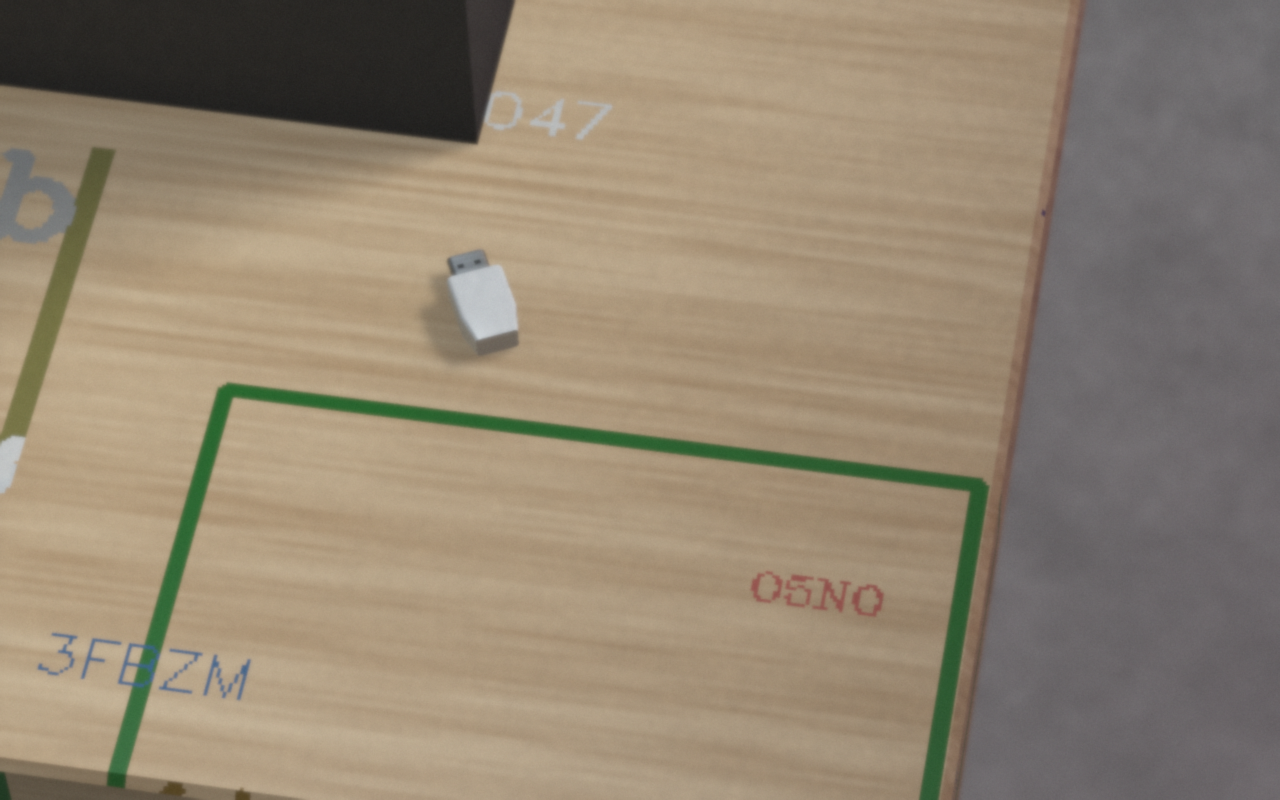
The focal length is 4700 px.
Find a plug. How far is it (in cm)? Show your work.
Position in the image: (482, 303)
Endpoints: (454, 312), (510, 291)
Size in the image = √((510 - 454)² + (312 - 291)²) = 60 px
True size ≈ 1.2 cm
Distance from the camera = focal length · true size / size in the image = 4700 · 1.2 / 60 = 94.0 cm
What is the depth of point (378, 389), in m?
0.963
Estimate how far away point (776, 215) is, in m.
0.988
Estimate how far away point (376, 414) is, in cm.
96.0
